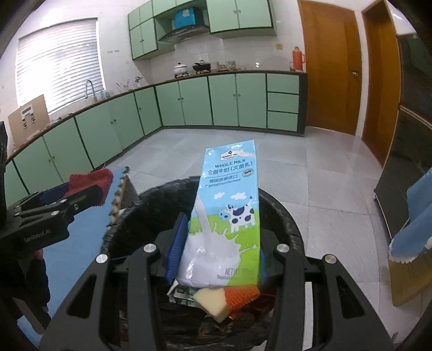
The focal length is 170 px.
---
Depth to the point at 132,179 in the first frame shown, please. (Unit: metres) approximately 1.372 metres
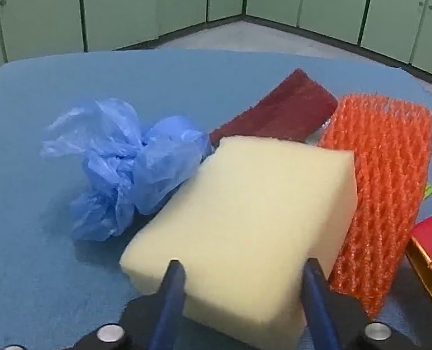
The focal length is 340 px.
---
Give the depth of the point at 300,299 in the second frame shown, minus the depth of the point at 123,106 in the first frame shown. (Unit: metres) -1.631 metres
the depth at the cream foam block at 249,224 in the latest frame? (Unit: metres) approximately 0.133 metres
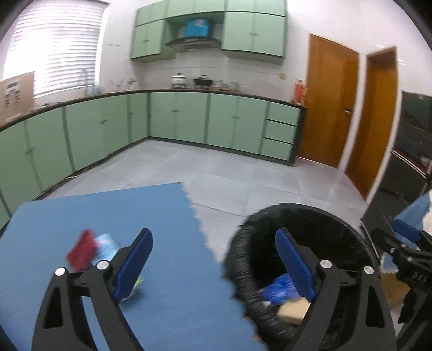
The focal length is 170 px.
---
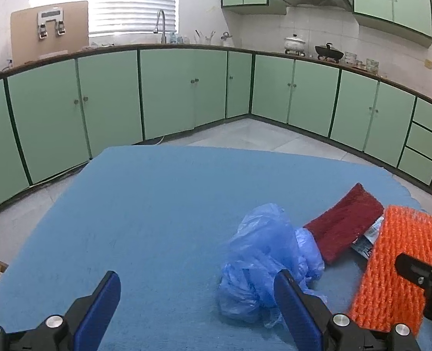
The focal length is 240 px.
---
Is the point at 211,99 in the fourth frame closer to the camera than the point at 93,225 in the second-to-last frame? nope
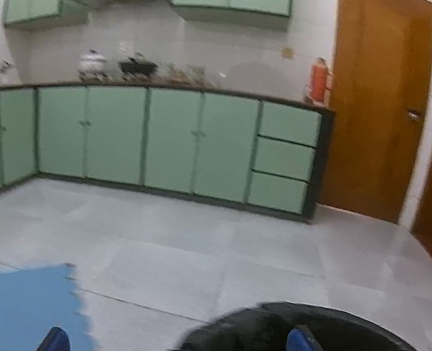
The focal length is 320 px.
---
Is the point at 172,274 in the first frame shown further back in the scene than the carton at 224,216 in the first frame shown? nope
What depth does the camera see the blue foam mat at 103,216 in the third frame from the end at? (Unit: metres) approximately 0.306 metres
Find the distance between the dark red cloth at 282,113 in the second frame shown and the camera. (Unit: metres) approximately 0.219 metres
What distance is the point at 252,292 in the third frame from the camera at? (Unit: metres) approximately 0.189 metres
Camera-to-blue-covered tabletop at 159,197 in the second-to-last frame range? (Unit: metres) approximately 0.275 metres
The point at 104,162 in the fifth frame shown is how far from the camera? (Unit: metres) approximately 2.192 metres
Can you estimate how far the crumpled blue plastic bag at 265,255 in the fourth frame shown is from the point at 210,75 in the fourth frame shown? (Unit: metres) approximately 1.990 metres
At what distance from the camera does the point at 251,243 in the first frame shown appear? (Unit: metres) approximately 0.083 metres
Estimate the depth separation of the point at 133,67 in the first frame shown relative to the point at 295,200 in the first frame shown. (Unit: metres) approximately 1.167 metres
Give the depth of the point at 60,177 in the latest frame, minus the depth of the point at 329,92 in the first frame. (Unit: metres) 0.593 metres
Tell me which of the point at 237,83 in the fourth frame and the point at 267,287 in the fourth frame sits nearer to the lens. the point at 267,287 in the fourth frame
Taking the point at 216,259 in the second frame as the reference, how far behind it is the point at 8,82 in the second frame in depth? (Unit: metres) approximately 0.223 metres
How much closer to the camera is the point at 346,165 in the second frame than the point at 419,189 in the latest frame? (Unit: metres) 2.174 metres
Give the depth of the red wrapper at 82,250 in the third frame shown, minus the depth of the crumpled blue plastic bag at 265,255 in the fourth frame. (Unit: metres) 0.031 metres
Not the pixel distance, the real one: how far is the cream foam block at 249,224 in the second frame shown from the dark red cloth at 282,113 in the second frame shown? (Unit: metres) approximately 0.109 metres
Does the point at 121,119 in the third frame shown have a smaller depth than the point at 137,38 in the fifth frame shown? yep
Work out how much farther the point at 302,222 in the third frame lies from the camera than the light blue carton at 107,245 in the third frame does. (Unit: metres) approximately 0.161 metres
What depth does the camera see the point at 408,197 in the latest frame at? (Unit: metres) approximately 2.432 metres
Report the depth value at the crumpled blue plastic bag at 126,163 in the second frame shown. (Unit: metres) approximately 0.163 metres
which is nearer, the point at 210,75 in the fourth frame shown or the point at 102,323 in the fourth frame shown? the point at 102,323 in the fourth frame shown
